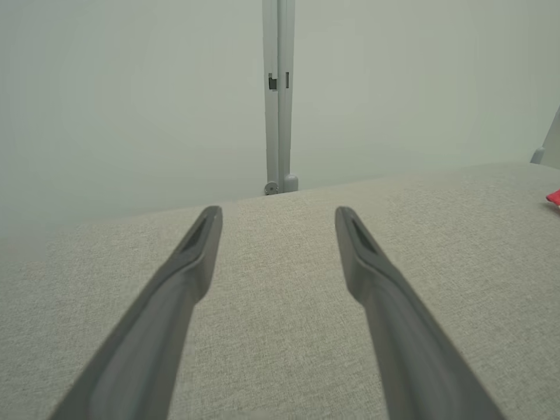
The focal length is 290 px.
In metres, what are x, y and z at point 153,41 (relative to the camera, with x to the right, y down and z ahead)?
(-0.242, -0.322, 0.521)

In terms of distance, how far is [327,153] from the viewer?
77.8cm

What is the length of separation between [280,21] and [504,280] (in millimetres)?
595

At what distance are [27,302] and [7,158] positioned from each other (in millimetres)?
471

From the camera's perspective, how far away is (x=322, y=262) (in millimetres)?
289

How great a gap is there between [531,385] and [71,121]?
74.4cm

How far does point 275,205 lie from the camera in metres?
0.400

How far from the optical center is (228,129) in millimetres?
651

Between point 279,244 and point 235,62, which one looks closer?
point 279,244

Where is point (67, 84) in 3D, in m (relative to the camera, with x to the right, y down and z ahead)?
(-0.403, -0.239, 0.509)

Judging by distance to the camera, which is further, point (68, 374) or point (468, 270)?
point (468, 270)

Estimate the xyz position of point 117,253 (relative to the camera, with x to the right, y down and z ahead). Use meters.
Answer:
(-0.176, 0.047, 0.304)

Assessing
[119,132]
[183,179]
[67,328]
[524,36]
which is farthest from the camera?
[524,36]

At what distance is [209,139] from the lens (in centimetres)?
64.6

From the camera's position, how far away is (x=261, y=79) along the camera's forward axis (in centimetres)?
62.0

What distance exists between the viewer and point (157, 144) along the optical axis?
617 millimetres

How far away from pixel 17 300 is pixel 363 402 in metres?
0.305

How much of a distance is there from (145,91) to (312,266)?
50.6 cm

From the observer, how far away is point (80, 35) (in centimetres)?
47.9

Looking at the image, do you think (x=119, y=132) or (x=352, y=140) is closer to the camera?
(x=119, y=132)

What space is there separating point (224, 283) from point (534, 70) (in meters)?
1.116

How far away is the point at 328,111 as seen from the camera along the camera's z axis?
28.26 inches

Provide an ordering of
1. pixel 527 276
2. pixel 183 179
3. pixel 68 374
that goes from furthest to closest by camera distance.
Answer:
pixel 183 179
pixel 527 276
pixel 68 374
